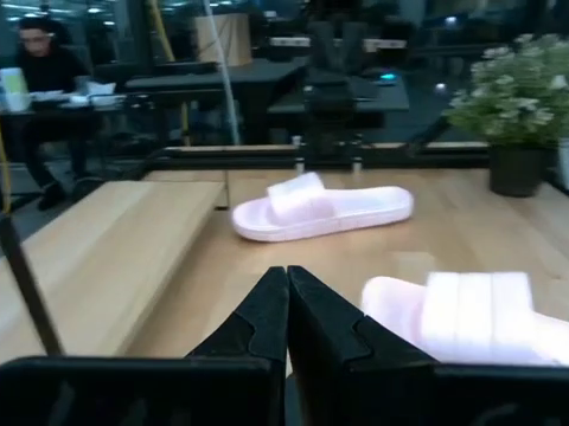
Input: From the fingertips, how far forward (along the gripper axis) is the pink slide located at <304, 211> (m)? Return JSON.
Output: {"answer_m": 0.387}
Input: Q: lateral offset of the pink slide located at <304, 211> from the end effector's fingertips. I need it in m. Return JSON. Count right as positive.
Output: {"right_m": 0.058}
